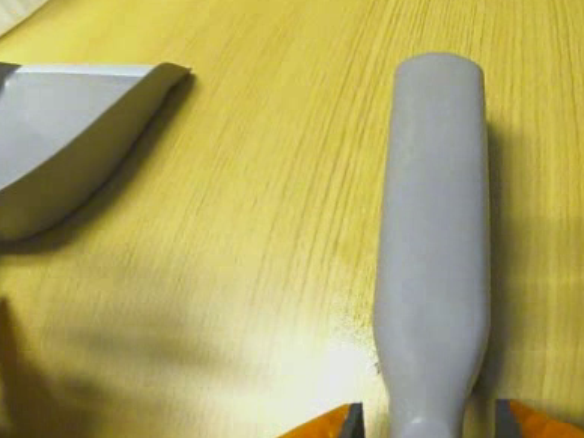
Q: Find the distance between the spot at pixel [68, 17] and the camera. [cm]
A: Approx. 41.4 centimetres.
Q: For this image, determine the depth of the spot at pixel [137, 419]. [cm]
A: Approx. 20.8 centimetres.
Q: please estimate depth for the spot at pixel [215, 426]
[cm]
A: Approx. 19.6 centimetres.
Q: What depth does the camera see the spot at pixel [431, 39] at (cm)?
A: Approx. 26.6 centimetres.
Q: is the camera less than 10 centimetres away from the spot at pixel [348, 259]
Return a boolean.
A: False
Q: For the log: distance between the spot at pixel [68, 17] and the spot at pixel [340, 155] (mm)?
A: Approx. 366 millimetres.
